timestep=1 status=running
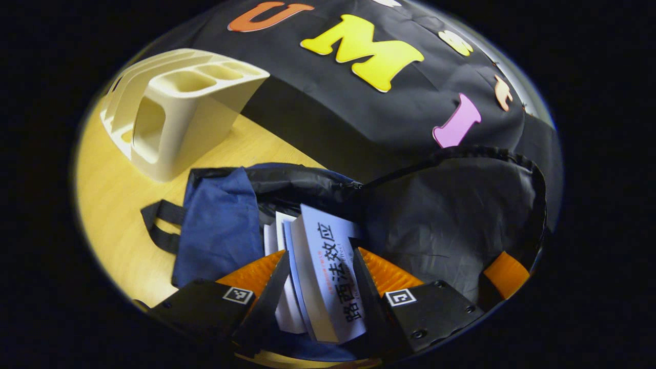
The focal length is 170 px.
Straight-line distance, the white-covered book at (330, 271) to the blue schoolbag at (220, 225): 12 centimeters.
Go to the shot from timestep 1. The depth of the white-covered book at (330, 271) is 12 centimeters.
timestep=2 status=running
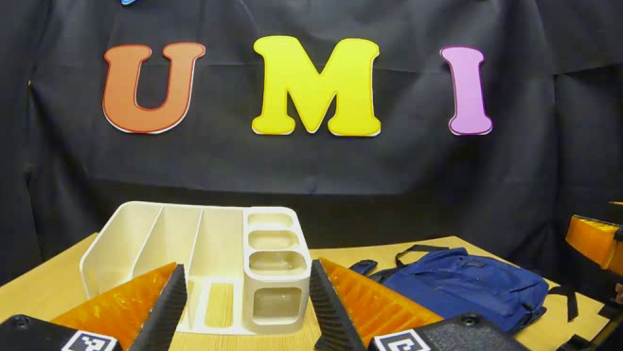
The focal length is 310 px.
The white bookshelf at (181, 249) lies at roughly 55 centimeters from the camera.
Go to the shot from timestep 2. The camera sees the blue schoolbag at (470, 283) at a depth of 45 centimeters.
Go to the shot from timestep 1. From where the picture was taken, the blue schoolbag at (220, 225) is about 14 centimeters away.
